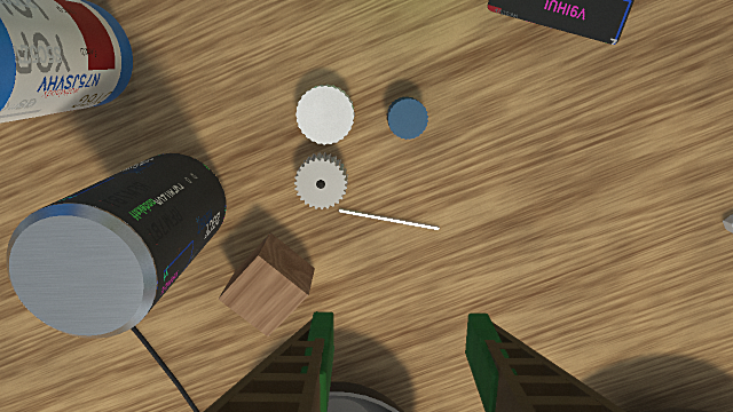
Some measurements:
1. From the tips of the fingers, how far is it to the cap seen at (x=407, y=118)?
A. 0.271m
B. 0.124m
C. 0.183m
C
2. Looking down the gripper's axis, how far ahead of the tips is the driver bit seen at (x=388, y=219)?
A. 0.384m
B. 0.050m
C. 0.098m
D. 0.194m
D
3. Tool tip moves 0.08m along its heading. Still short of the gear seen at (x=320, y=189) afterwards?
A. Yes
B. No
A
4. What's the approach distance from the fingertips to the block seen at (x=268, y=285)?
A. 0.073m
B. 0.156m
C. 0.034m
D. 0.016m
B
5. Measure the sideways offset of the gear seen at (x=320, y=189) from the jaws.
A. 0.039m to the left
B. 0.039m to the right
A
6. Compute the left/right, up/down and forward/back components of the move to the cap seen at (x=325, y=113), in the hand frame.
A. 0.035m to the right, 0.042m up and 0.179m forward
B. 0.035m to the left, 0.042m down and 0.179m forward
C. 0.035m to the right, 0.042m down and 0.179m forward
D. 0.035m to the left, 0.042m up and 0.179m forward
D
7. Can you confirm the block seen at (x=268, y=285) lies to the right of the end effector?
A. Yes
B. No
B
8. How much more forward travel do the fingers need to be level with the can seen at (x=115, y=245)?
A. 0.074m
B. 0.103m
A
